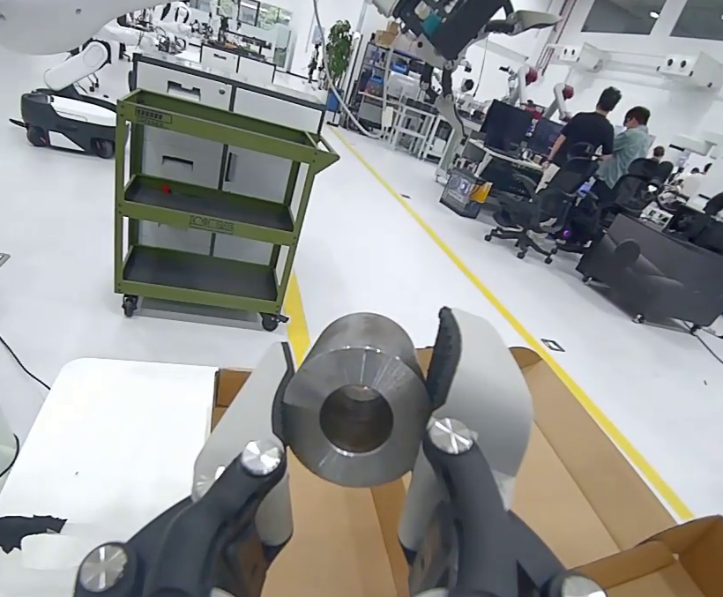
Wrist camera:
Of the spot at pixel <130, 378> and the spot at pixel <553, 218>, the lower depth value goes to the spot at pixel <130, 378>.
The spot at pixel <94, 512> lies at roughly 0.4 m from the camera.
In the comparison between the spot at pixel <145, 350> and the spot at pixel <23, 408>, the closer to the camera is the spot at pixel <23, 408>.
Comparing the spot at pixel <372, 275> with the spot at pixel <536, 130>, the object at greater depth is the spot at pixel <536, 130>.
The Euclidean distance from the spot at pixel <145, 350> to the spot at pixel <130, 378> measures 1.0 m.
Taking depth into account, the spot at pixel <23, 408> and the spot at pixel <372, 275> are 1.7 m apart.
